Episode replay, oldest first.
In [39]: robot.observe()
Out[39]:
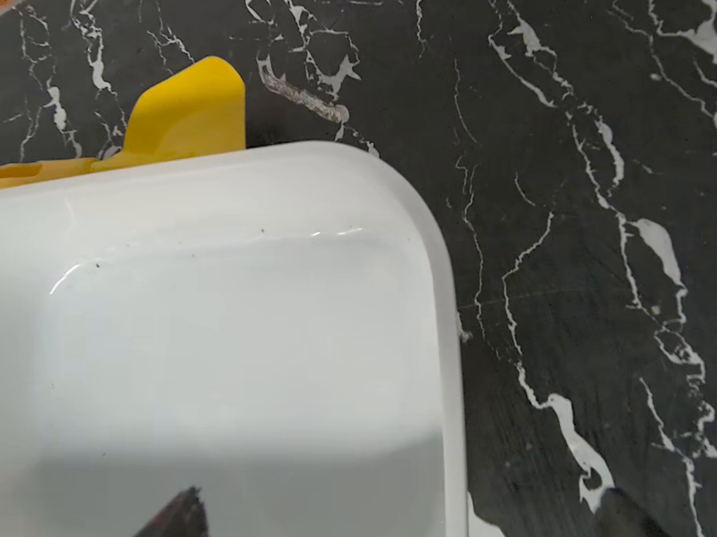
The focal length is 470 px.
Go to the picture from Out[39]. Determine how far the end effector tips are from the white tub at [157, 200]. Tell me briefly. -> The gap is 16.4 centimeters.
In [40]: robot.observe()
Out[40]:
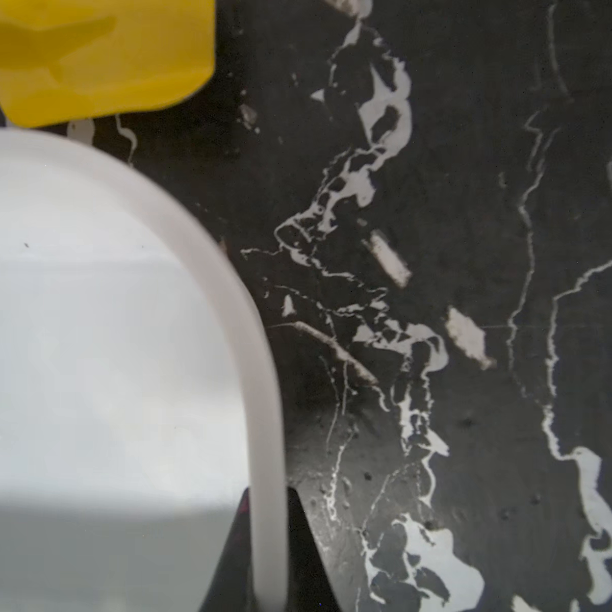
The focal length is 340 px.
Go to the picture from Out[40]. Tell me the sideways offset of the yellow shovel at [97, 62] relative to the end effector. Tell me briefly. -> It comes to 5.6 centimeters to the left.
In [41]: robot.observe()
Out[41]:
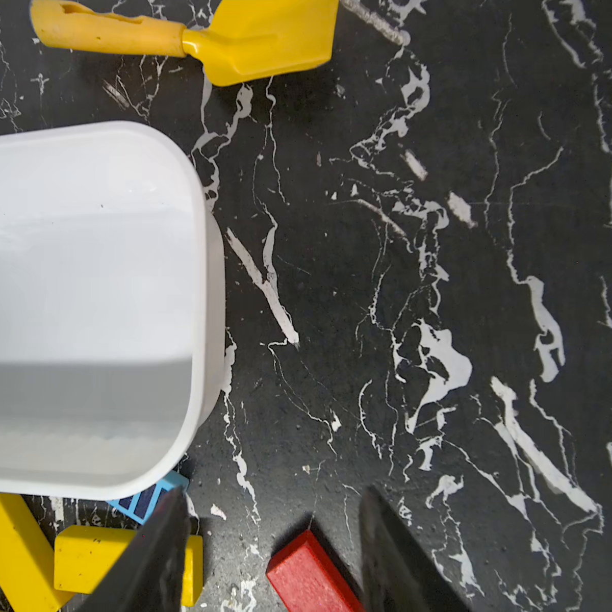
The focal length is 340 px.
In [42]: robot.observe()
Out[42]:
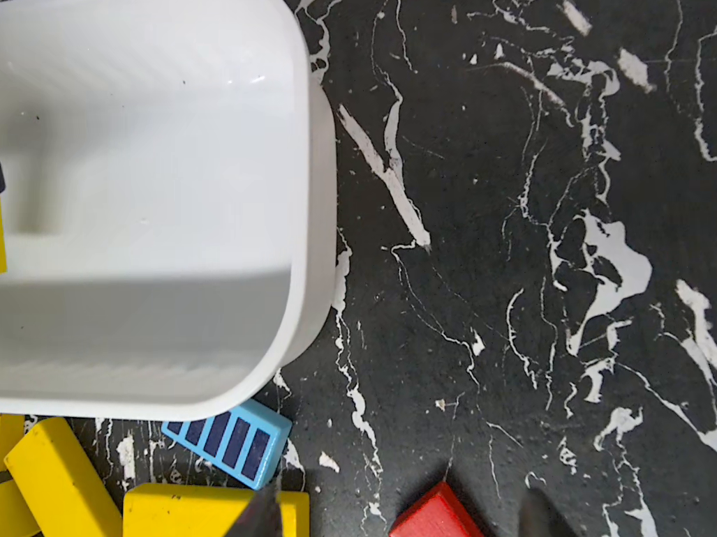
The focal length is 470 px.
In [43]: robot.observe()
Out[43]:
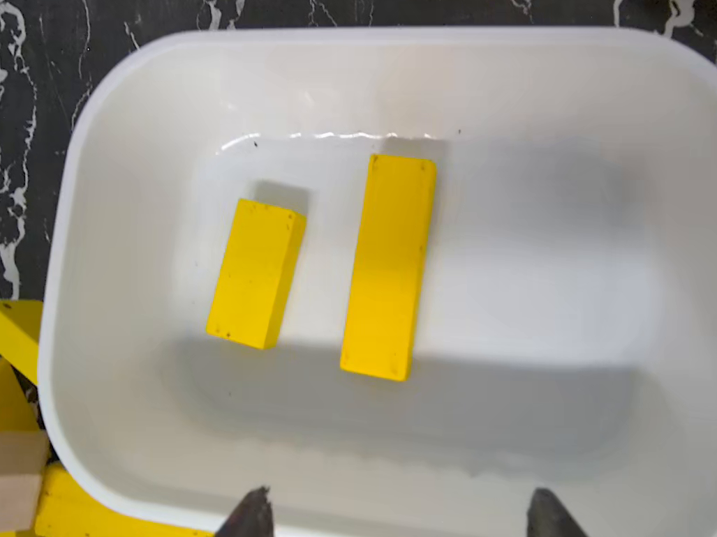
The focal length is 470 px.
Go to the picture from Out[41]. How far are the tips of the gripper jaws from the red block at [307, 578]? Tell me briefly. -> The red block at [307, 578] is 11.8 centimeters away.
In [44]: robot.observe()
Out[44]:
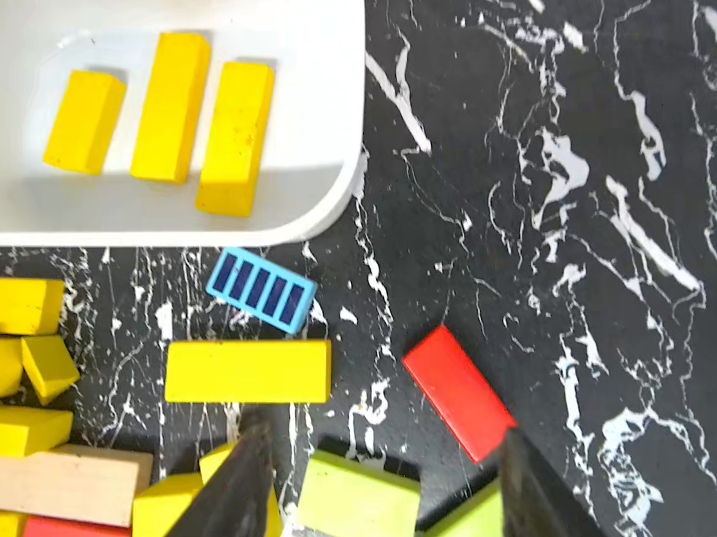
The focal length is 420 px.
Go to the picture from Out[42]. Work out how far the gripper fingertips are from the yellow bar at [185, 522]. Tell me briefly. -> The yellow bar at [185, 522] is 17.5 centimeters away.
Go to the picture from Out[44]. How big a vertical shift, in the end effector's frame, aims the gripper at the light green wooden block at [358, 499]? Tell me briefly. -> I'd say 13.3 centimeters down.
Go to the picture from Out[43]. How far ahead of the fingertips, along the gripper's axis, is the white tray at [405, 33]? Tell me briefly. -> 11.5 centimeters or so.
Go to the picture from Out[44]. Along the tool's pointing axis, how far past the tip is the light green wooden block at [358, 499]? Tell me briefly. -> About 6.9 centimeters.
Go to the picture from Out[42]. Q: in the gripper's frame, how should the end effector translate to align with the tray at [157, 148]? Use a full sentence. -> The offset is 13.3 centimeters to the left and 1.9 centimeters up.
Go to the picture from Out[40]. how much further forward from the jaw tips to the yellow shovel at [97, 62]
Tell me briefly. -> Estimated 6.3 centimeters.
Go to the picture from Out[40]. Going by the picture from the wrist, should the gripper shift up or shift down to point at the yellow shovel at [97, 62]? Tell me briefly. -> Nudge it up.
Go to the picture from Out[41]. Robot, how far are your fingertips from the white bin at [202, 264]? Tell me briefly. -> approx 9.4 centimeters
